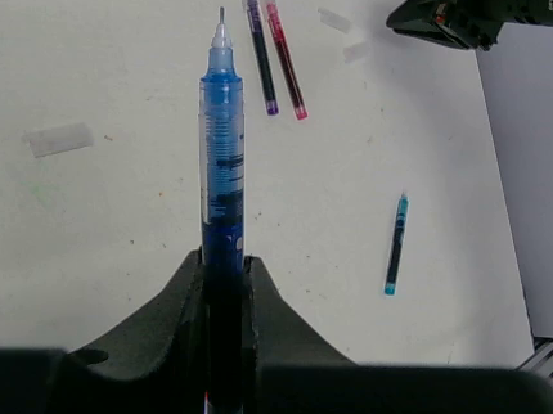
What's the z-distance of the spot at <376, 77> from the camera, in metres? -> Approx. 0.580 m.
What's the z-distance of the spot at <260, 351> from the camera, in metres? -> Approx. 0.079 m.
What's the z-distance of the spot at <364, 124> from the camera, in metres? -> Approx. 0.554 m.
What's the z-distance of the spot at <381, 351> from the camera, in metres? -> Approx. 0.526 m.
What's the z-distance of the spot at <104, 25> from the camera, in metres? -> Approx. 0.361 m.
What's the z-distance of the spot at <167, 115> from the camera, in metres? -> Approx. 0.387 m.
